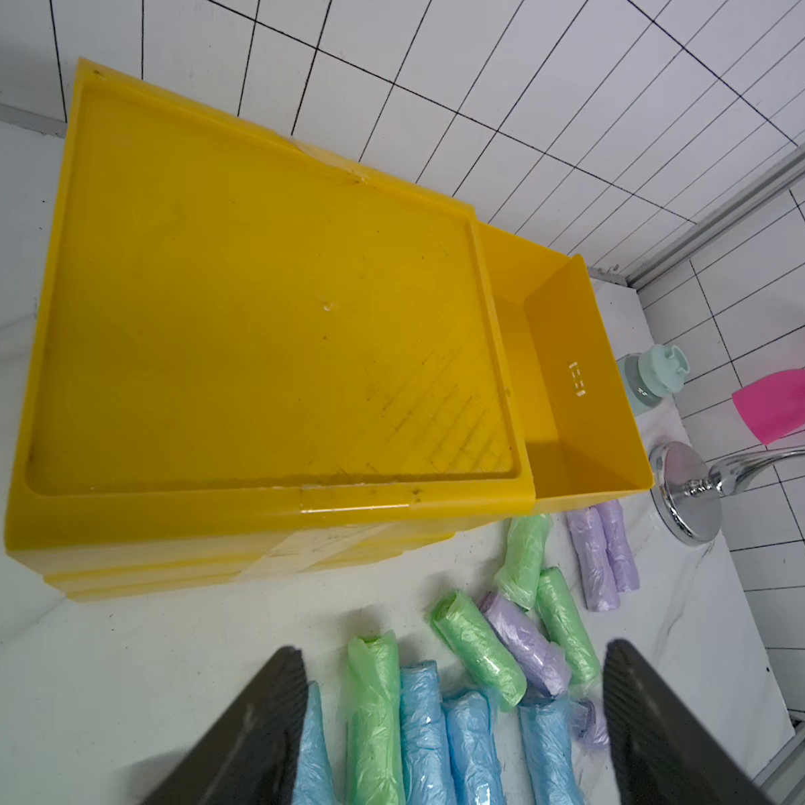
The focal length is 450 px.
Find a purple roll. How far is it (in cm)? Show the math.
Pixel: (540, 658)
Endpoints: (493, 591), (564, 692)
Size in the image = sqrt((564 - 493)^2 + (692 - 591)^2) = 123 px
Real size: about 11.1 cm
Depth = focal length * real size / size in the image = 450 * 11.1 / 123 = 40.6 cm
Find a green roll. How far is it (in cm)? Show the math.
Pixel: (459, 624)
Endpoints: (442, 599), (517, 702)
Size in the image = sqrt((517 - 442)^2 + (702 - 599)^2) = 127 px
Real size: about 10.6 cm
Depth = focal length * real size / size in the image = 450 * 10.6 / 127 = 37.6 cm
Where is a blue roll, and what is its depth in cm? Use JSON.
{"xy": [469, 714], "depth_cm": 36.9}
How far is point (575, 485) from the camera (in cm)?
35.5
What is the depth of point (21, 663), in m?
0.269
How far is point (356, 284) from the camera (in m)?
0.226
